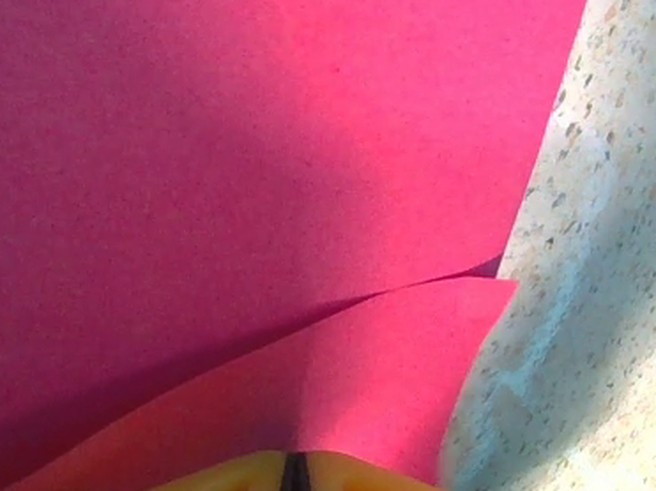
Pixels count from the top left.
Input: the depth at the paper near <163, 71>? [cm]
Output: 5.6 centimeters
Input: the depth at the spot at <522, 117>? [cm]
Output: 9.7 centimeters
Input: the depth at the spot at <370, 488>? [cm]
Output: 7.7 centimeters
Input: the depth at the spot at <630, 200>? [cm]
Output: 14.1 centimeters
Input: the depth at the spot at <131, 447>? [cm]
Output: 7.3 centimeters
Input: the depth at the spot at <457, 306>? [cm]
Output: 10.8 centimeters
